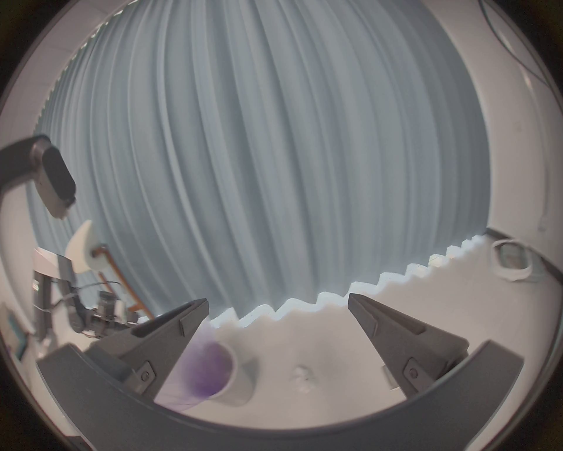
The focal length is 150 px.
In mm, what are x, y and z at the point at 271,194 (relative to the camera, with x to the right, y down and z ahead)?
(-41, -140, 643)

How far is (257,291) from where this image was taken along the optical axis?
82.7 cm

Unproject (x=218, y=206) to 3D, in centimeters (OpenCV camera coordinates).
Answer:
(-28.2, -9.3, 65.8)

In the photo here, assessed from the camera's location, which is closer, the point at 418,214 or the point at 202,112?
the point at 202,112

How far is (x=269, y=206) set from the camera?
67.0 cm

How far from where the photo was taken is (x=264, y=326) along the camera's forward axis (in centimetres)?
75.3

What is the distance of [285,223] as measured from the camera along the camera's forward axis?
0.661 metres

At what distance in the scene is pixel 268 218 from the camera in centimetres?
69.4

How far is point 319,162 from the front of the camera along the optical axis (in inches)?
22.55

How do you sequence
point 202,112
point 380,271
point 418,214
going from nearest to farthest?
point 202,112, point 418,214, point 380,271

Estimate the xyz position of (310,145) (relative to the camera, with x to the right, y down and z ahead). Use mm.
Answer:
(117, -322, 546)

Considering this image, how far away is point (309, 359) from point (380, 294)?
0.524 m

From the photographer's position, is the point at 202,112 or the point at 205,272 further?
the point at 205,272

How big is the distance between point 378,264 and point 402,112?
76.6 centimetres

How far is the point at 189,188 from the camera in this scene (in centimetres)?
55.9

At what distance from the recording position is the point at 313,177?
0.601 m

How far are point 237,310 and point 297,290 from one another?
354 millimetres

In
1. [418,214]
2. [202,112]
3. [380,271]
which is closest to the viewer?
[202,112]

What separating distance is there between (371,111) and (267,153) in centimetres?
48.7

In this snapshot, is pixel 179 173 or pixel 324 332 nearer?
pixel 179 173

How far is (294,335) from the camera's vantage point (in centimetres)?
66.0

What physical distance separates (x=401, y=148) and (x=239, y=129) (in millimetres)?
715

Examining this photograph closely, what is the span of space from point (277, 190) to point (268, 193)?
5.1cm
